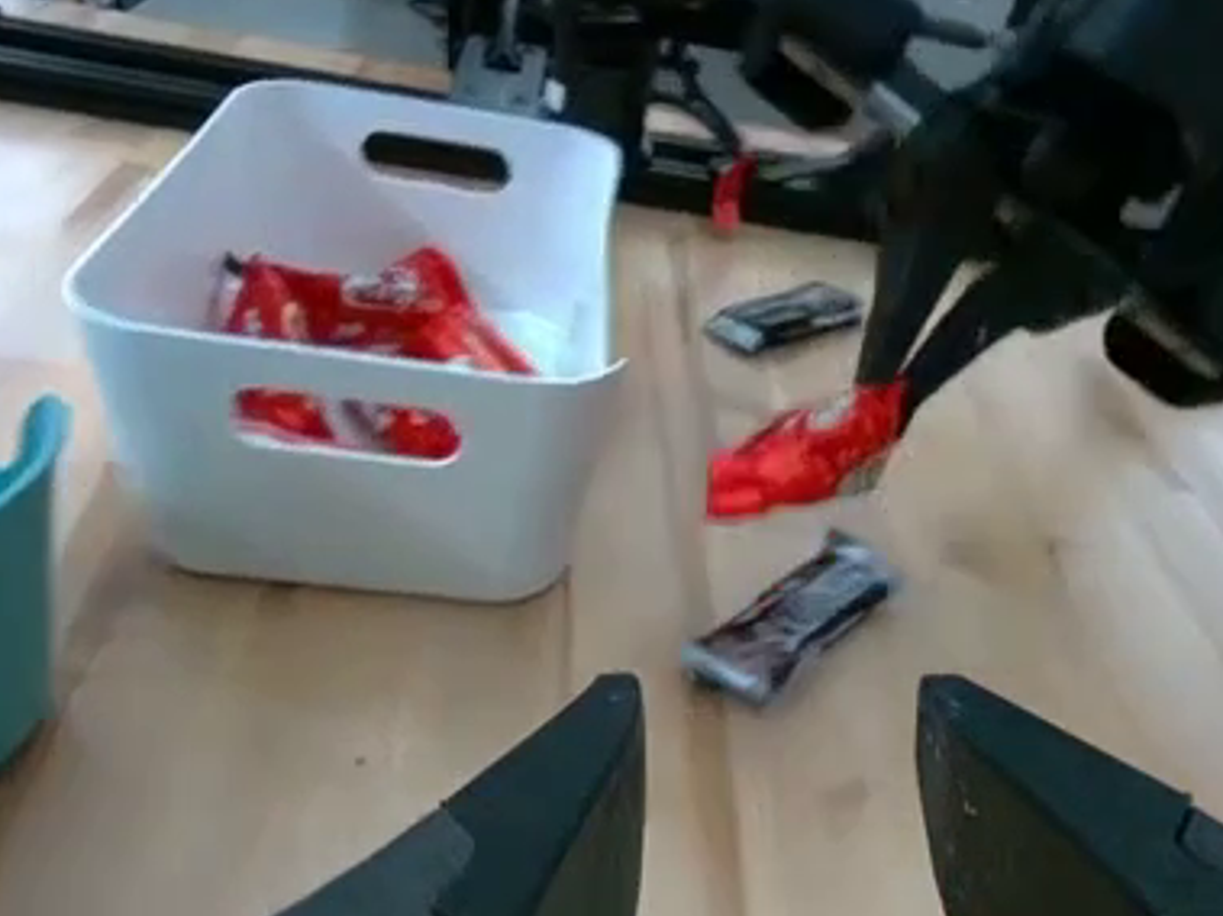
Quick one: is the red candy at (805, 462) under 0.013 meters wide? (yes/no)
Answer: No.
